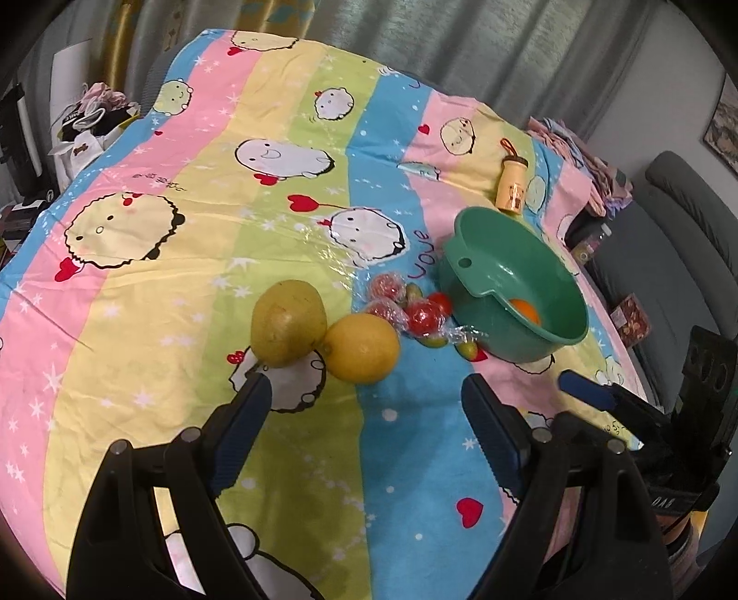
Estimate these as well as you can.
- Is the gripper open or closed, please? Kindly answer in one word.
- Open
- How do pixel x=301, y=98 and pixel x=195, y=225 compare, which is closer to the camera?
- Pixel x=195, y=225, it seems.
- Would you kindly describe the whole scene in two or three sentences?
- A colourful striped cloth with cartoon animals and hearts covers a large surface, with two big yellowish fruits, some small wrapped red items and a green basin on it. Black gripper parts appear along the bottom and right edges. Grey curtains, a dark grey sofa and piles of clothes are in the background.
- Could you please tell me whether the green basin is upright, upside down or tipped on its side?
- Tipped on its side, tilted toward the camera
